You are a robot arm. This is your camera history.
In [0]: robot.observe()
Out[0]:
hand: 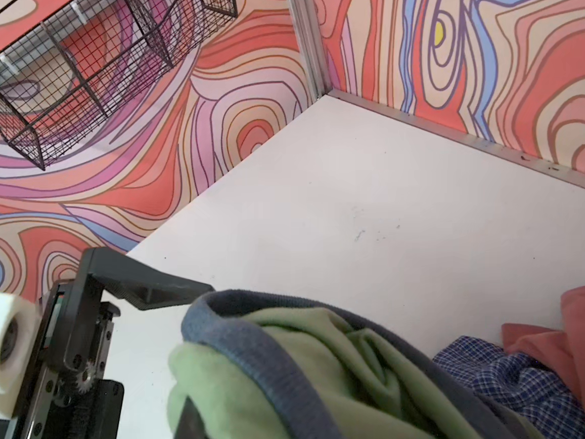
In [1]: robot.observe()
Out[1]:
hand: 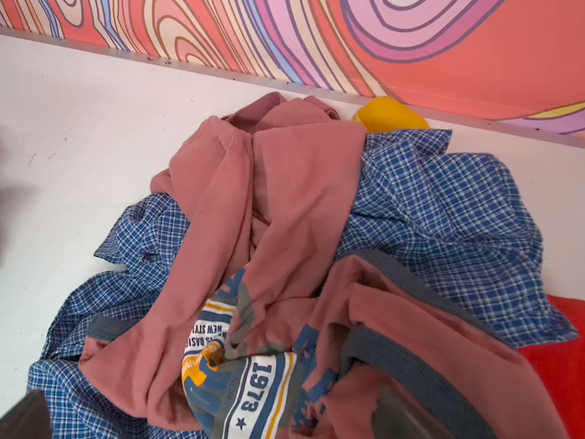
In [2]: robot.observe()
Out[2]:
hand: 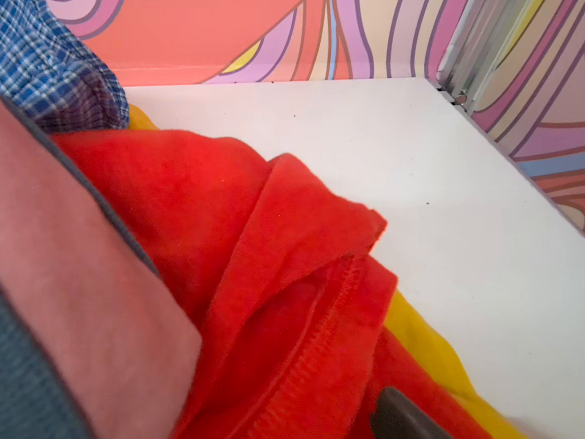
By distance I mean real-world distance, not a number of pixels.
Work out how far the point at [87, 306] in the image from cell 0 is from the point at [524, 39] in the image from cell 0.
Measured in 3D, the distance from the point at [87, 306] in the image from cell 0 to the point at [524, 39] in the image from cell 0 is 54.9cm.
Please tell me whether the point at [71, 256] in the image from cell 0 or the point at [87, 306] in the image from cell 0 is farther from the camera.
Seen from the camera, of the point at [71, 256] in the image from cell 0 and the point at [87, 306] in the image from cell 0 the further one is the point at [71, 256] in the image from cell 0.
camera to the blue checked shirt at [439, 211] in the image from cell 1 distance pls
Along the camera's viewing axis, the blue checked shirt at [439, 211] in the image from cell 1 is 25.9cm out.
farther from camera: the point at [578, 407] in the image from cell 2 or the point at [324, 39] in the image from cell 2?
Comparing the point at [324, 39] in the image from cell 2 and the point at [578, 407] in the image from cell 2, the more distant object is the point at [324, 39] in the image from cell 2.
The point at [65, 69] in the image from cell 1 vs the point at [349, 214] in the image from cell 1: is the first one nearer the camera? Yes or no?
No
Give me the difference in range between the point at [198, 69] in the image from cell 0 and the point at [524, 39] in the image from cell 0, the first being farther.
The depth of the point at [198, 69] in the image from cell 0 exceeds that of the point at [524, 39] in the image from cell 0 by 14.6cm.
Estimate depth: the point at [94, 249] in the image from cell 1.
In camera coordinates, the point at [94, 249] in the image from cell 1 has a depth of 33.8cm.
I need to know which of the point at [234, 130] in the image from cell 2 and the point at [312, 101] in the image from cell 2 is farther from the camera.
Depth comparison of the point at [234, 130] in the image from cell 2 and the point at [312, 101] in the image from cell 2: the farther is the point at [312, 101] in the image from cell 2.
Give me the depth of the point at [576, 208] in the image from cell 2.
Looking through the camera, the point at [576, 208] in the image from cell 2 is about 36.7cm away.
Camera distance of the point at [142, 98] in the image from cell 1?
The camera depth at the point at [142, 98] in the image from cell 1 is 44.6cm.
